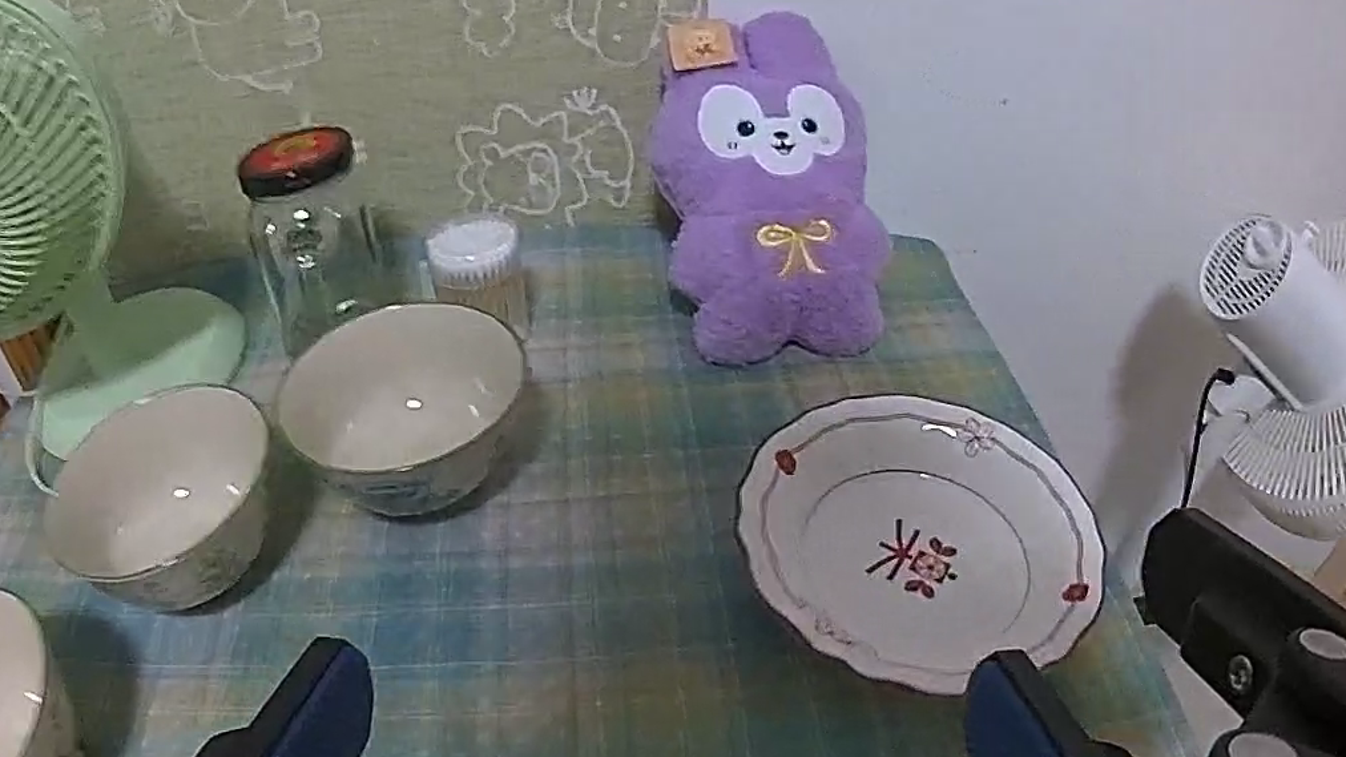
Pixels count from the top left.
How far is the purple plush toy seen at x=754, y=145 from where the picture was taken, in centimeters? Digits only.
45.4
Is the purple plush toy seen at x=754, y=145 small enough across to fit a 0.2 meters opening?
yes
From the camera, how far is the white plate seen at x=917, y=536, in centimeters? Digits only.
38.5
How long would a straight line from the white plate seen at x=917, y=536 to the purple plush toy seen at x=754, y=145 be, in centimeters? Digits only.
23.8
